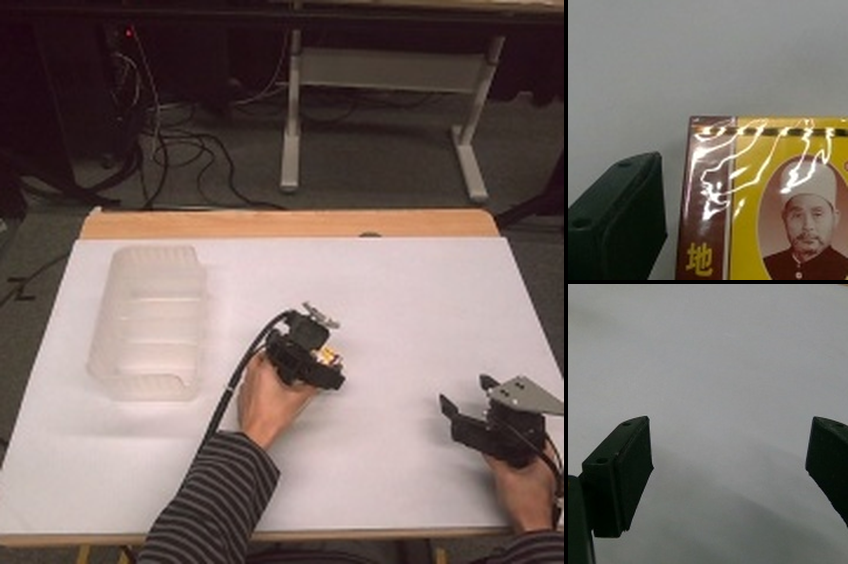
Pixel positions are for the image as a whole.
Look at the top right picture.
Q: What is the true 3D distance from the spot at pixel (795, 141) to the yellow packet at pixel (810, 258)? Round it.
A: In the real scene, the spot at pixel (795, 141) and the yellow packet at pixel (810, 258) are separated by 1 inch, point to point.
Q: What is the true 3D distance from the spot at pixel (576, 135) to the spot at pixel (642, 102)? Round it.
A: In the real scene, the spot at pixel (576, 135) and the spot at pixel (642, 102) are separated by 1 inch, point to point.
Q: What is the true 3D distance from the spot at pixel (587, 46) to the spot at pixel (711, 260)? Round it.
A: In the real scene, the spot at pixel (587, 46) and the spot at pixel (711, 260) are separated by 4 inches, point to point.
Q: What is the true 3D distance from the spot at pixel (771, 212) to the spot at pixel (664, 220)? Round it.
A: In the real scene, the spot at pixel (771, 212) and the spot at pixel (664, 220) are separated by 1 inch, point to point.
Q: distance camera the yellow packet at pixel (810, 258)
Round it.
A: In camera coordinates, the yellow packet at pixel (810, 258) has a depth of 3 inches.
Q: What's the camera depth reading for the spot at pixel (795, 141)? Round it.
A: Judging by eye, the spot at pixel (795, 141) is 4 inches from the camera.
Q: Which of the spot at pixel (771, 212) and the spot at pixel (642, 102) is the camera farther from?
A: Comparing the spot at pixel (771, 212) with the spot at pixel (642, 102), the object at greater depth is the spot at pixel (642, 102).
